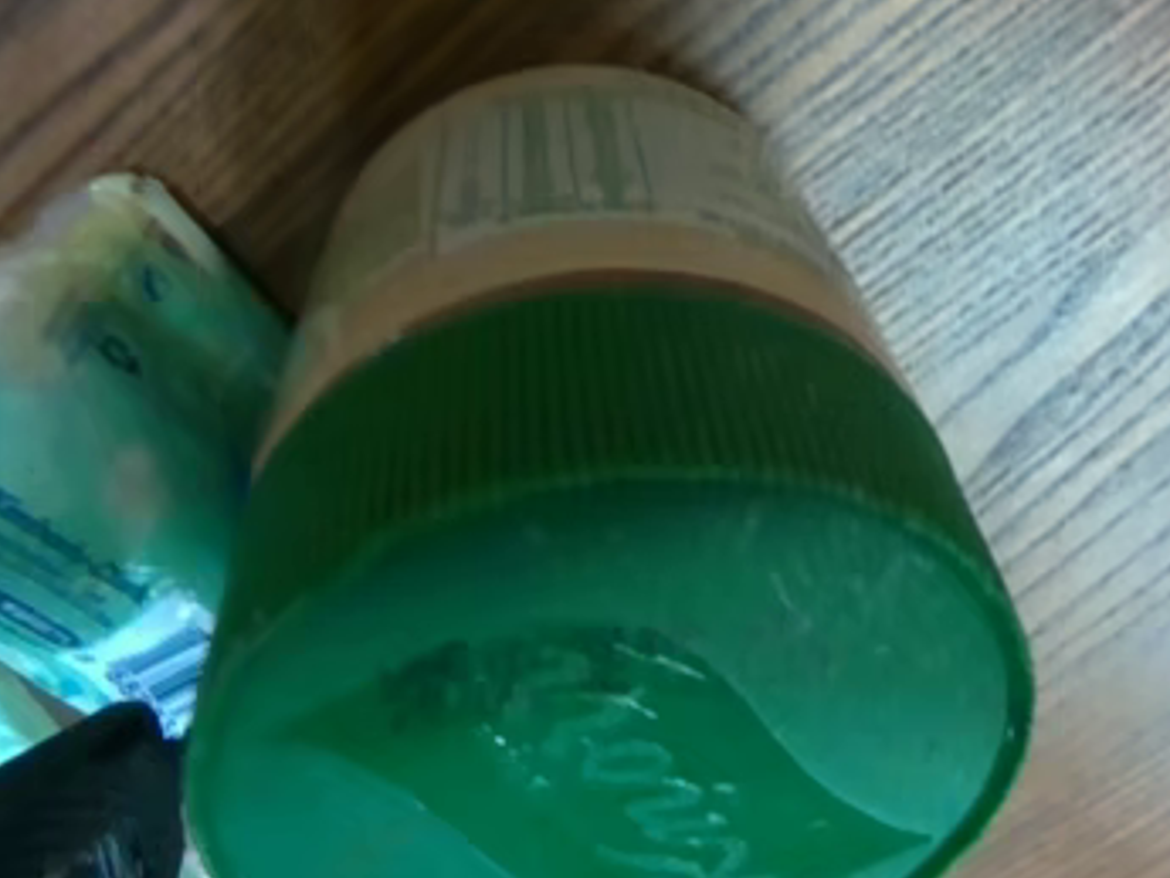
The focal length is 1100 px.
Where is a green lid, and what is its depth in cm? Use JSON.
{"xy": [615, 710], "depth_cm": 8.1}
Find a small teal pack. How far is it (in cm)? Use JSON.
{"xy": [28, 476], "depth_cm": 9.9}
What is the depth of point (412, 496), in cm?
7.1
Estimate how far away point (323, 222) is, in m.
0.144
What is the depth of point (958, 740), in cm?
8.9
